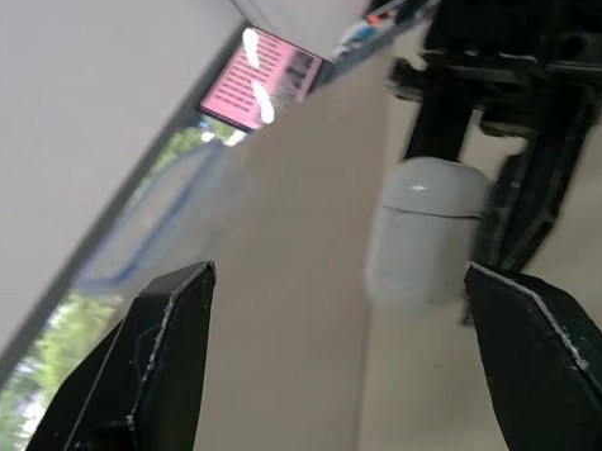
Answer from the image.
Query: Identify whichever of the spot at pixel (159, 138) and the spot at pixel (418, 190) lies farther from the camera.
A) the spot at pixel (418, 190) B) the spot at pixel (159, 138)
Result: B) the spot at pixel (159, 138)
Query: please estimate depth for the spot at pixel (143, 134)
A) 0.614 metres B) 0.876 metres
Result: B) 0.876 metres
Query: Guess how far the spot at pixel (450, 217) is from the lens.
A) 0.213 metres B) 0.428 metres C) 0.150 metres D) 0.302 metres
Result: C) 0.150 metres
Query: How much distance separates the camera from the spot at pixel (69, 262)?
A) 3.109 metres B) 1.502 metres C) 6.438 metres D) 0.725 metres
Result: D) 0.725 metres
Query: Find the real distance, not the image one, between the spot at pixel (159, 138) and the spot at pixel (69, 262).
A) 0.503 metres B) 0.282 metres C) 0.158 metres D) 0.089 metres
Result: B) 0.282 metres
